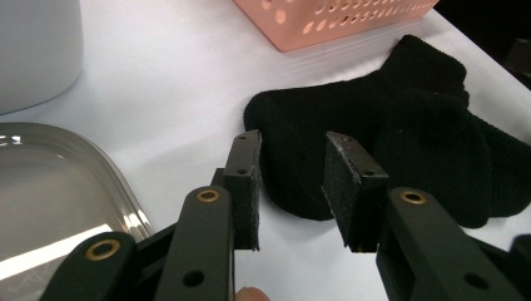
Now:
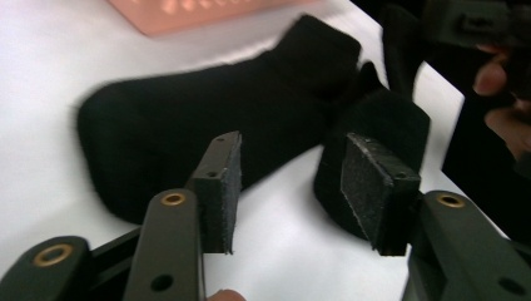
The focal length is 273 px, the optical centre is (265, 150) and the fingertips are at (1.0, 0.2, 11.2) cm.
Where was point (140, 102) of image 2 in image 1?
[287, 112]
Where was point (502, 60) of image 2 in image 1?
out of view
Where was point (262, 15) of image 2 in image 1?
[369, 35]
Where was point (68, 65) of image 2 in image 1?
[227, 76]
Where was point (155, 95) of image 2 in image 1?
[296, 107]
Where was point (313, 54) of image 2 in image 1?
[419, 76]
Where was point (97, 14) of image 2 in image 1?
[244, 32]
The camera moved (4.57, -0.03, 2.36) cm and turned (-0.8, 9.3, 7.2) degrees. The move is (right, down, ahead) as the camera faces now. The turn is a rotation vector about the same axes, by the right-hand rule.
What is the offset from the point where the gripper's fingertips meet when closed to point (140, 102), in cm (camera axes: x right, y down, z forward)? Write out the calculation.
Match in image 1: (287, 112)
Lens distortion: small
With the camera's turn undone = (287, 112) rotated by (0.8, -9.3, -7.2) degrees = (238, 108)
Parallax in x = 238 − 140 = 98 px
Pixels from centre = 238 − 265 = -27 px
Depth = (focal length × move right − pixels from centre × move ahead) / parallax = (273 × 4.57 − (-27) × 2.36) / 98 = (1247.61 − (-63.72)) / 98 = 1311.33 / 98 = 13.4 cm
Right of the camera = (x − centre x) × depth / focal length = (140 − 265) × 13.4 / 273 = -6.1 cm
Down from the camera = (y − centre y) × depth / focal length = (102 − 150) × 13.4 / 273 = -2.4 cm
Offset = (right, down, depth) − fingertips = (-6.1, -2.4, 13.4) − (1.0, 0.2, 11.2) = (-7.1, -2.6, 2.2) cm
Between the fingers? no
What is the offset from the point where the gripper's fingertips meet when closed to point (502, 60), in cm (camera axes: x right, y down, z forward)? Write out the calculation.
Match in image 1: out of view, so can't triangulate
Depth by eye ≈ 17.8 cm
Right of the camera ≈ 15.7 cm
Down from the camera ≈ -5.9 cm
Offset = (right, down, depth) − fingertips = (15.7, -5.9, 17.8) − (1.0, 0.2, 11.2) = (14.7, -6.1, 6.6) cm
Between the fingers? no
